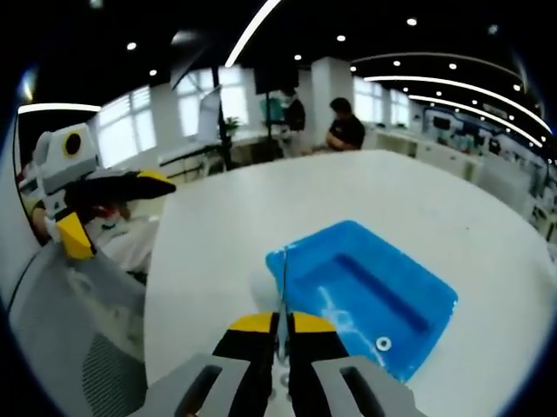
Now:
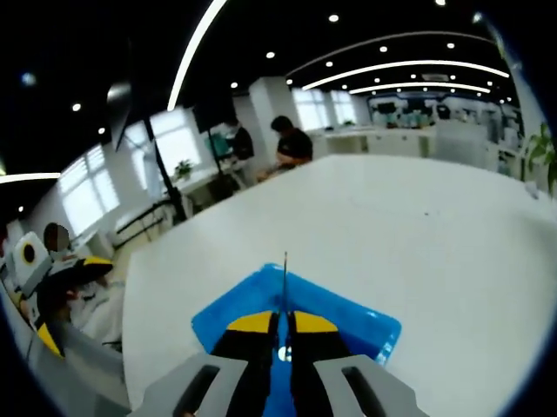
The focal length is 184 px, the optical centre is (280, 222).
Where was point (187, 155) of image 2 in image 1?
[236, 113]
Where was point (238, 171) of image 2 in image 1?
[286, 140]
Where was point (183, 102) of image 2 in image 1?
[242, 62]
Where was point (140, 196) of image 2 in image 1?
[180, 141]
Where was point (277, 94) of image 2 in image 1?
[339, 77]
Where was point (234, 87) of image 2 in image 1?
[298, 59]
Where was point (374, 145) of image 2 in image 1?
[422, 154]
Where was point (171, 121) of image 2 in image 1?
[227, 77]
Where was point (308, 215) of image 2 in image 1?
[364, 194]
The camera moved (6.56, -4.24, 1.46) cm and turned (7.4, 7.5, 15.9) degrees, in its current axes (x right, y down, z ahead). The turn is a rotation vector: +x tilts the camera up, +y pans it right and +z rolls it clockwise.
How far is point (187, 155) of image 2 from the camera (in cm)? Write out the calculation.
In image 1: (236, 113)
Lens distortion: too large to triangulate
Estimated depth ≈ 316.4 cm
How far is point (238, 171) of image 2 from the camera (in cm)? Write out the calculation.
In image 1: (286, 140)
Lens distortion: too large to triangulate
Estimated depth ≈ 202.5 cm
